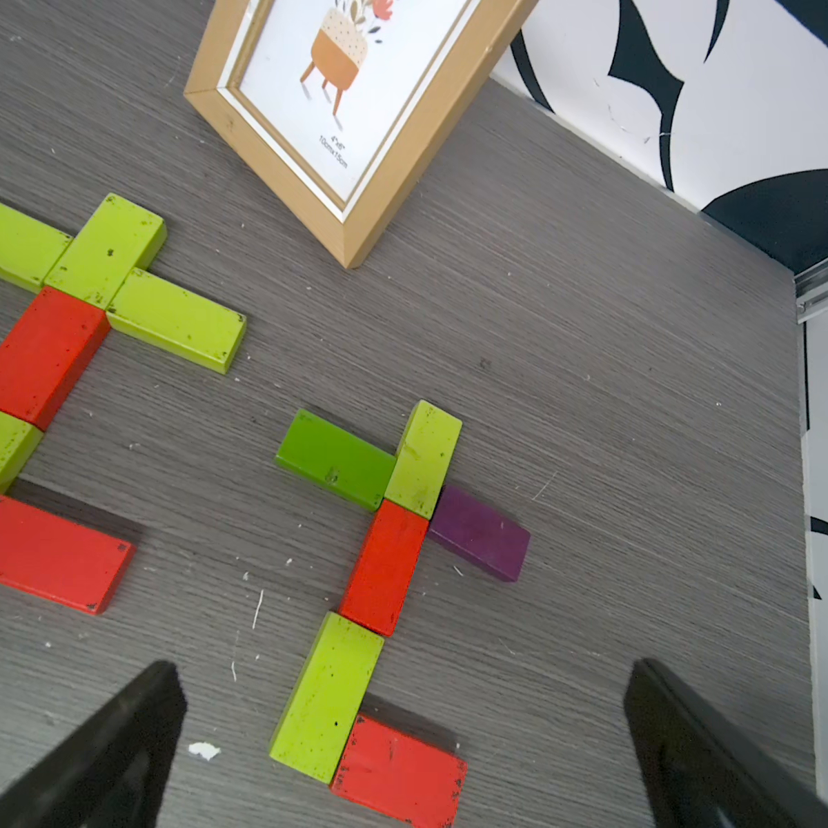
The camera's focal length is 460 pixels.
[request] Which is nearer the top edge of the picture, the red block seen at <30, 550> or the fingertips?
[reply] The red block seen at <30, 550> is closer to the top edge than the fingertips.
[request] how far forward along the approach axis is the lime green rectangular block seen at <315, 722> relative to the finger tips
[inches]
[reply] Approximately 2.6 inches.
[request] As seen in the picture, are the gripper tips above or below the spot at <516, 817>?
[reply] The gripper tips appear above the spot at <516, 817> in the picture.
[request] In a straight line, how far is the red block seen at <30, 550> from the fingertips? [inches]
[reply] The gap is 7.4 inches.
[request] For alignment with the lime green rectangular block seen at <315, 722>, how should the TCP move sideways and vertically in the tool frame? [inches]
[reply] Shift 1.8 inches to the left and 4.7 inches down.
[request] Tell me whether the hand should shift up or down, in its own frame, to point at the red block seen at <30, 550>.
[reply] In gripper coordinates, pointing straight at the red block seen at <30, 550> requires the gripper to move down.
